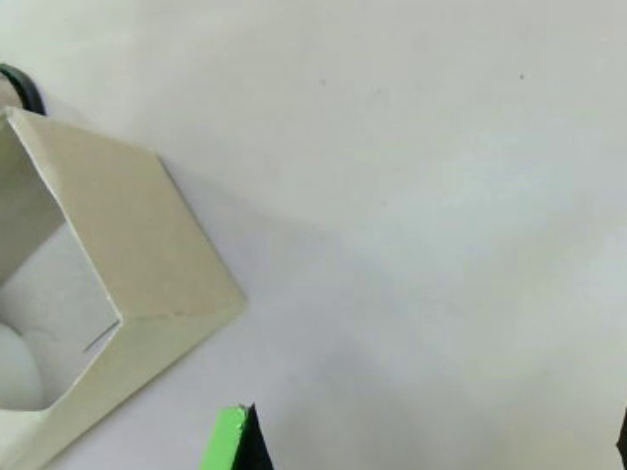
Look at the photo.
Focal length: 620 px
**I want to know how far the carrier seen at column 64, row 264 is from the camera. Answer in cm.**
28.5 centimeters.

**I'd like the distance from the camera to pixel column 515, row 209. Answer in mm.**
229 millimeters.

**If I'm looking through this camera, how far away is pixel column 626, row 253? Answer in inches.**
8.5 inches.

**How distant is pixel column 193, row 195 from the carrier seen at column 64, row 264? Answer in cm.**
7.6 centimeters.

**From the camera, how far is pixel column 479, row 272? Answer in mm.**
231 millimeters.

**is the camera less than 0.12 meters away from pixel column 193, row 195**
No.

